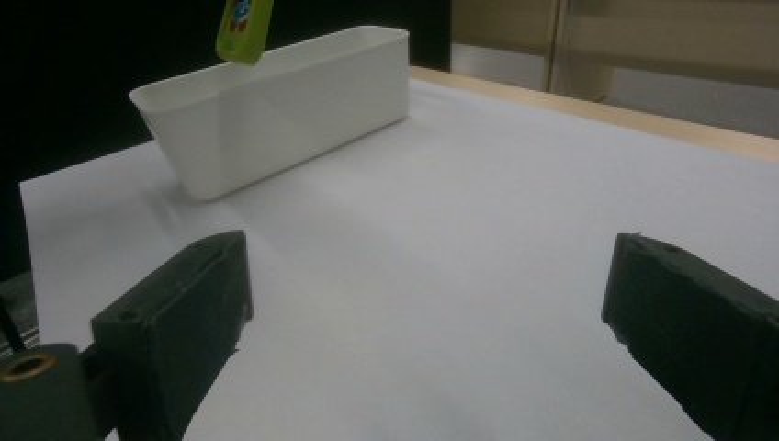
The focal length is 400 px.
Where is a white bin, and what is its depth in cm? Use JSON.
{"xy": [241, 120], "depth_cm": 35.3}
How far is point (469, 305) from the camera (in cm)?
24.5
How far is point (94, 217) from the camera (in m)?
0.375
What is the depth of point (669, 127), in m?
0.439
